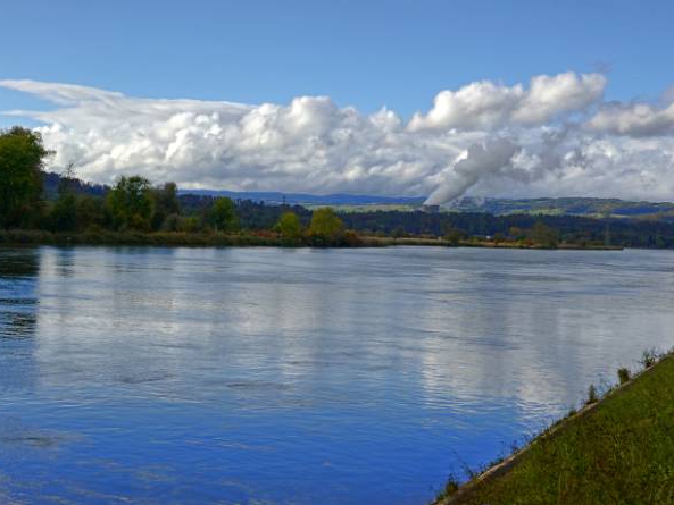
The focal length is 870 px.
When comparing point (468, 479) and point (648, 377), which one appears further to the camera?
point (648, 377)

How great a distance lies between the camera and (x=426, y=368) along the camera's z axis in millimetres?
22564

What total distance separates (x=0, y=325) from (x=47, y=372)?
924cm

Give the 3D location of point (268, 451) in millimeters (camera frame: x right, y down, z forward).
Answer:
(-1099, 3206, 13938)

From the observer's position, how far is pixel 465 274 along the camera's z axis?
262 ft

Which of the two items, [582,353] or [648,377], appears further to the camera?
[582,353]

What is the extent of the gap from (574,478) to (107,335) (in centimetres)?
2016

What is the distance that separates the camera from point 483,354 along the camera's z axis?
2544cm

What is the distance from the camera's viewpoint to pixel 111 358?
22.7 m

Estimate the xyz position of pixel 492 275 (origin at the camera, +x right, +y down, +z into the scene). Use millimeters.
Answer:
(14268, 2087, 79418)

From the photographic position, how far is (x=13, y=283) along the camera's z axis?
45.8 meters

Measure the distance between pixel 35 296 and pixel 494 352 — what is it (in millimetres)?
22210

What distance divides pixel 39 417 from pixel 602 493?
34.5 feet

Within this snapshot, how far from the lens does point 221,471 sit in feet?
42.0

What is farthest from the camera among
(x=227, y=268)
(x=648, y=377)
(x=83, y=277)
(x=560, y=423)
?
(x=227, y=268)

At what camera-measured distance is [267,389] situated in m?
19.0

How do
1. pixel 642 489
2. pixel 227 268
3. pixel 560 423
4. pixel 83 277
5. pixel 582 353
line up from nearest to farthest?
pixel 642 489 < pixel 560 423 < pixel 582 353 < pixel 83 277 < pixel 227 268

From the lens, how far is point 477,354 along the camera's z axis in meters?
25.4

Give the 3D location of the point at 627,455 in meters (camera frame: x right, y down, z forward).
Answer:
(3.53, 2.47, 10.52)

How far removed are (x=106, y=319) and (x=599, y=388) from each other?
60.3 feet

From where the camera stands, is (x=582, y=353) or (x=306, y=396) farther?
(x=582, y=353)

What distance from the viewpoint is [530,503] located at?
905 centimetres

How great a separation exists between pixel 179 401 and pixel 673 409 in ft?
30.6
